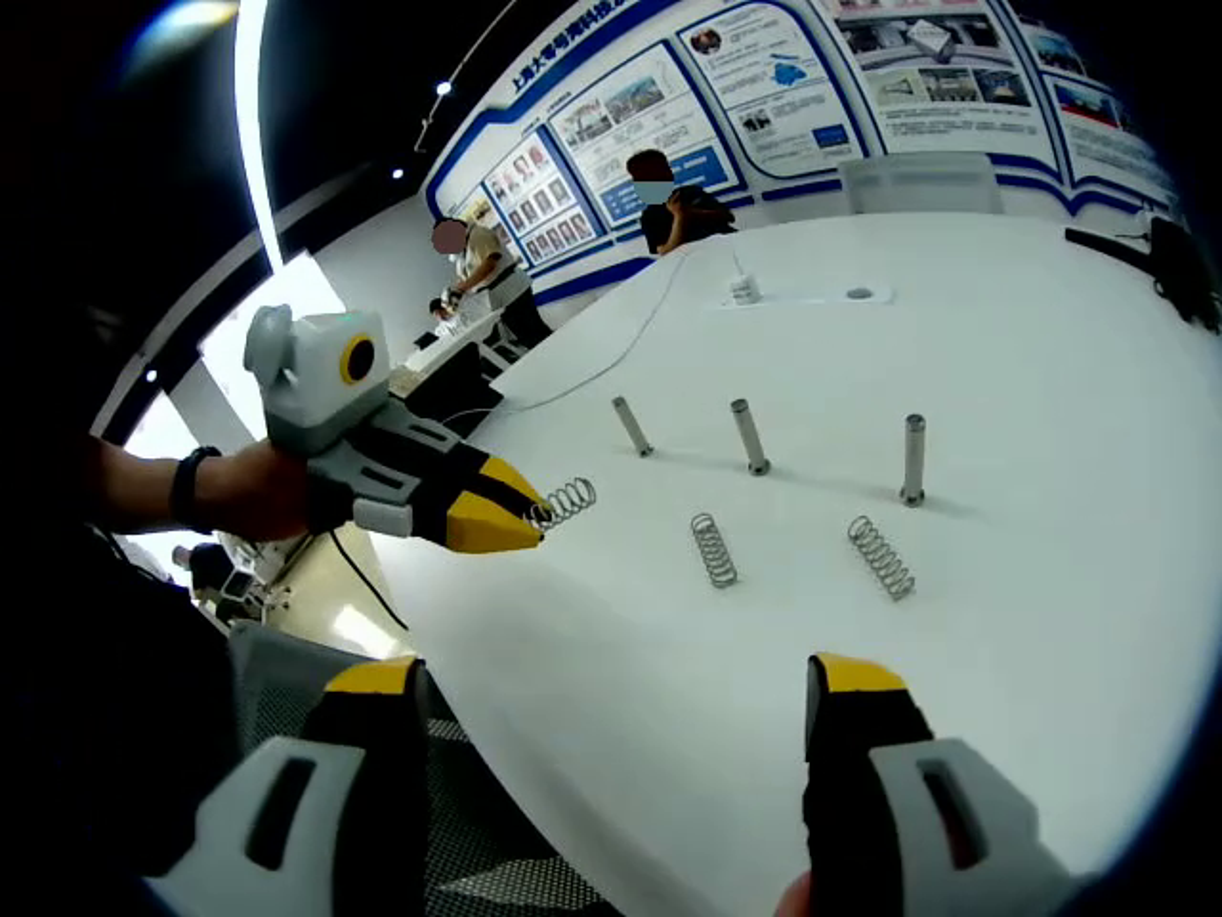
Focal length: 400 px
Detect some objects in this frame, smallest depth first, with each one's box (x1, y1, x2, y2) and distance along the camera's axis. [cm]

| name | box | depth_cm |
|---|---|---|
| metal rod | [899, 415, 926, 506] | 19.0 |
| metal rod | [731, 399, 771, 476] | 27.2 |

